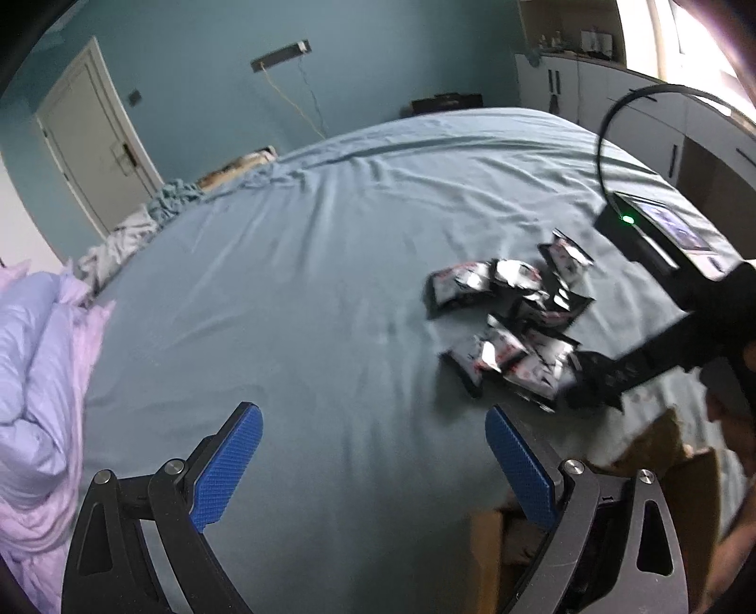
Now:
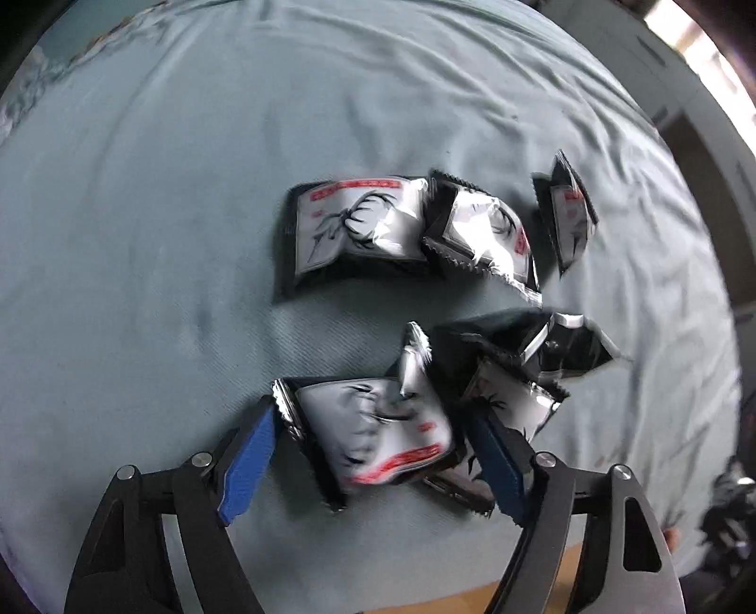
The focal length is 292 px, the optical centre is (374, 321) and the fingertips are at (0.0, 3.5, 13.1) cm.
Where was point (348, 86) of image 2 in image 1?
[443, 224]
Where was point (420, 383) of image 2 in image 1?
[495, 323]
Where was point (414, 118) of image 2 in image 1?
[481, 236]
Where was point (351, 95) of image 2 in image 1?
[446, 228]
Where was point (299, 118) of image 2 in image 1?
[422, 242]
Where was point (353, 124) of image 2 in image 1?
[450, 243]
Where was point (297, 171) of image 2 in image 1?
[430, 266]
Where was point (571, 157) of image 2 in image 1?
[573, 230]
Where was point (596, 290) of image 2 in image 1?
[599, 296]
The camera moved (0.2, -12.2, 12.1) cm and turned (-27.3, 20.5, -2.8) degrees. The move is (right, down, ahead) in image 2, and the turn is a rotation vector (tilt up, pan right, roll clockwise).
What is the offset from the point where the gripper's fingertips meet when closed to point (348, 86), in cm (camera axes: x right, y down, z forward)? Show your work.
Match in image 1: (443, 224)
Lens distortion: too large to triangulate
Depth ≈ 15.5 cm
Right of the camera ≈ -1.8 cm
Down from the camera ≈ -16.5 cm
From the fingertips = (right, down, depth) - fingertips = (-1.8, -16.5, 15.5) - (0.0, 3.5, 13.1) = (-1.8, -20.0, 2.4) cm
Between the fingers? no
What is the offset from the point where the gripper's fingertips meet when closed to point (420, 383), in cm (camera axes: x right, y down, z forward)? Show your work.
Match in image 1: (495, 323)
Lens distortion: small
With the camera's turn undone = (495, 323) rotated by (27.3, -20.5, 2.8) degrees = (392, 181)
Shift in y = 181 - 383 = -202 px
Pixels from centre = 181 - 321 = -140 px
Depth = (focal length · move down - pixels from centre · move ahead) / shift = (292 · (-12.2) - (-140) · 12.1) / (-202) = (-3562.4 - (-1694)) / (-202) = -1868.4 / (-202) = 9.2 cm
Right of the camera = (x - centre x) · depth / focal length = (420 - 374) · 9.2 / 292 = 1.4 cm
Down from the camera = (y - centre y) · depth / focal length = (383 - 321) · 9.2 / 292 = 2.0 cm
From the fingertips = (right, down, depth) - fingertips = (1.4, 2.0, 9.2) - (0.0, 3.5, 13.1) = (1.4, -1.5, -3.9) cm
Between the fingers? no
